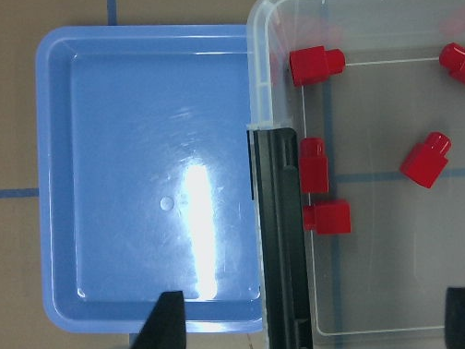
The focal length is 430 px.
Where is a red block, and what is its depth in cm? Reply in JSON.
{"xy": [425, 162], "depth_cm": 44.5}
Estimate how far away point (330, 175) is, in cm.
47.8
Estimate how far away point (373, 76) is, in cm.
47.2
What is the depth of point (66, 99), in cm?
47.2
